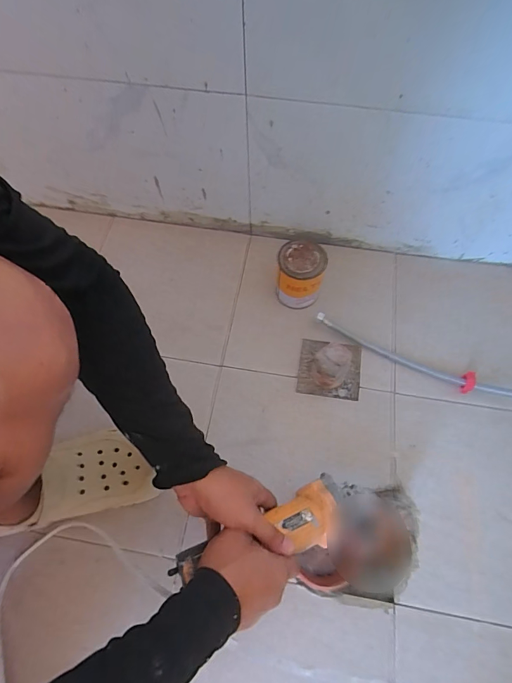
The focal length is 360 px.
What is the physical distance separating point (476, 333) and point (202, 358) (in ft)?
1.54

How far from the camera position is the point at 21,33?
45.2 cm

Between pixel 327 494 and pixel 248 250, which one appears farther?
pixel 248 250

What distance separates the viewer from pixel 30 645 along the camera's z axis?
451mm

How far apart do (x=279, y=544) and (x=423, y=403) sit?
32.8cm

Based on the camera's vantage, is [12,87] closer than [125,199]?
Yes

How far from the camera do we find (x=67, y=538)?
1.667 feet

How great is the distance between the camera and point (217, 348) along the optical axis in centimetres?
63.6

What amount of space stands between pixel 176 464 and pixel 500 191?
1.883 feet

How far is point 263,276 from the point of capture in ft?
2.22

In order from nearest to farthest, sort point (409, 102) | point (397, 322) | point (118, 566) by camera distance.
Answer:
point (409, 102) < point (118, 566) < point (397, 322)

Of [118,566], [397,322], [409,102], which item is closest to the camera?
[409,102]

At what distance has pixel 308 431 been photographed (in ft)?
1.88

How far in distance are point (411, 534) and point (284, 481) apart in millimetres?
189

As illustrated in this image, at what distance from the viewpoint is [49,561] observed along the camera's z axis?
0.50 meters

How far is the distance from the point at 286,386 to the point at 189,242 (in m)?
0.34

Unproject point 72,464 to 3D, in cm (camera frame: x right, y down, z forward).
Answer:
(-24.7, 16.5, 48.8)

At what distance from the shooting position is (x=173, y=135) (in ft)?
1.80

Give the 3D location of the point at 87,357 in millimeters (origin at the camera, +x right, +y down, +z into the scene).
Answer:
(-172, 16, 369)

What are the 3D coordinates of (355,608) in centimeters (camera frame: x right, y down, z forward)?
(13.0, 34.8, 47.2)

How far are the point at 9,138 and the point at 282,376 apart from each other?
1.953ft

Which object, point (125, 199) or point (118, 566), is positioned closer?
point (118, 566)

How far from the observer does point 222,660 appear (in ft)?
1.47
